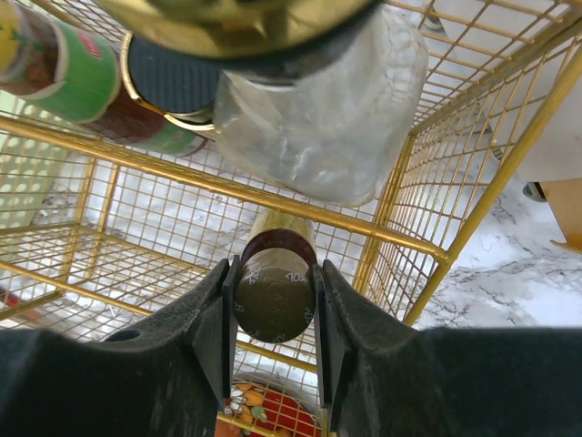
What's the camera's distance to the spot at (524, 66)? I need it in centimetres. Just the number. 11.2
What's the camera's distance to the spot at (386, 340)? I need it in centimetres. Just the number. 6.8
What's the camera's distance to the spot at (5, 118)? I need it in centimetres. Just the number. 13.6
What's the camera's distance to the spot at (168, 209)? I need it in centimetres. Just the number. 34.3
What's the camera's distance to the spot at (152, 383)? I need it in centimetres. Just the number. 5.2
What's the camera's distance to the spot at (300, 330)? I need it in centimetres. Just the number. 12.3
